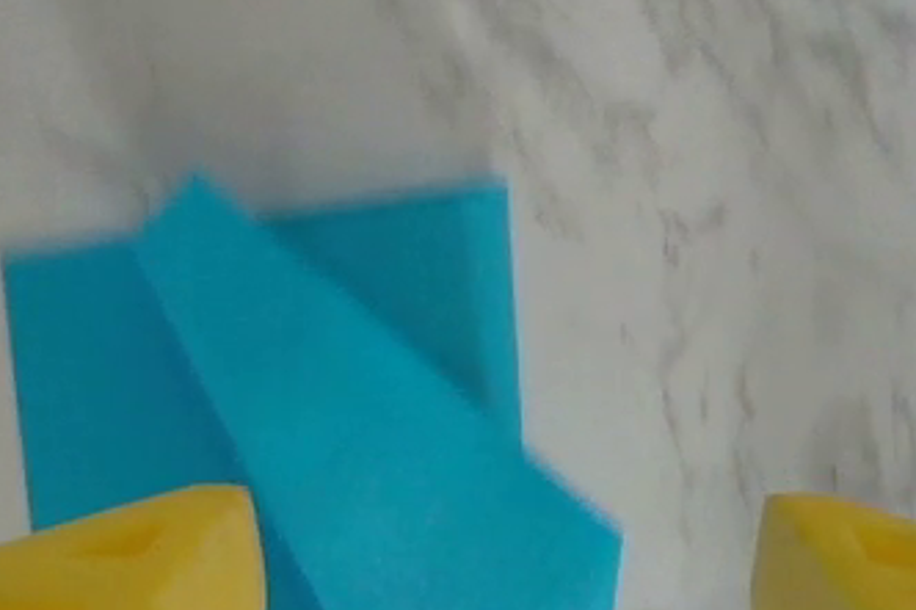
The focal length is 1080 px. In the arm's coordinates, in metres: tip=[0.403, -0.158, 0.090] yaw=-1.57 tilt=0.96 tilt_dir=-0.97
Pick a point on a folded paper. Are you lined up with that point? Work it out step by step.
Folded paper: pixel (365, 492)
Where the gripper would land if it went straight down: (68, 408)
Error right in the picture ≈ 0.040 m
Error up in the picture ≈ -0.017 m
Picture right, in the arm's axes = (cos(yaw), sin(yaw)) = (cos(-1.57), sin(-1.57)) = (0.001, -1.000)
Picture up, in the arm's axes = (-sin(yaw), cos(yaw)) = (1.000, 0.001)
Move = error right × picture right + error up × picture up = 0.040 × (0.001, -1.000) + (-0.017) × (1.000, 0.001) = (-0.017, -0.040) m
New position = tip + move = (0.403, -0.158) + (-0.017, -0.040) = (0.386, -0.198) m
Length of the move = √((-0.017)² + (-0.040)²) = 0.043 m
Lined up (within 0.02 m)? 0.043 ≥ 0.02, so no
